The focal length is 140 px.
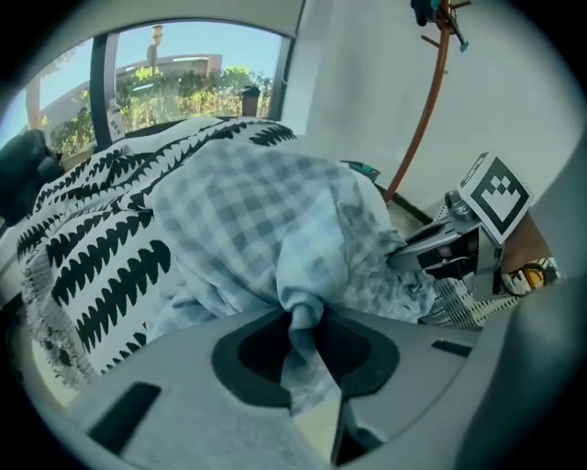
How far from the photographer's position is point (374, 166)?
1.102m

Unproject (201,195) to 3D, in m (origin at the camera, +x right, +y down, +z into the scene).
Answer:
(-0.085, -0.035, 0.106)

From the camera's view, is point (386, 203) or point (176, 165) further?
point (386, 203)

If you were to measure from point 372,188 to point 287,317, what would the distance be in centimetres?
34.7

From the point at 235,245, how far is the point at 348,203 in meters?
0.103

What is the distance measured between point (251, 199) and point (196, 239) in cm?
5.8

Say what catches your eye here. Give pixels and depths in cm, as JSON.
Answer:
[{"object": "shirt", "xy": [275, 229], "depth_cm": 11.1}]

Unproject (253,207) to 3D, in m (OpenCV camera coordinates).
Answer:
(-0.037, -0.024, 0.112)

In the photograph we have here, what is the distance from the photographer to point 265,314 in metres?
0.083

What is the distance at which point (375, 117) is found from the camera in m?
0.716

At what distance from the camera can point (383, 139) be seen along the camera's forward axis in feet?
3.036

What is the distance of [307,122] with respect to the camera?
54.0 centimetres

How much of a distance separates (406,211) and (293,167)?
148.2 centimetres

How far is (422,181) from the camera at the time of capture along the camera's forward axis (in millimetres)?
939

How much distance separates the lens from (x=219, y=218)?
104 millimetres

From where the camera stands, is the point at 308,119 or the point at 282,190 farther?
the point at 308,119

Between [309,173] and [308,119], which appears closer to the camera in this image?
[309,173]

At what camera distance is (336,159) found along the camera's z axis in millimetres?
796
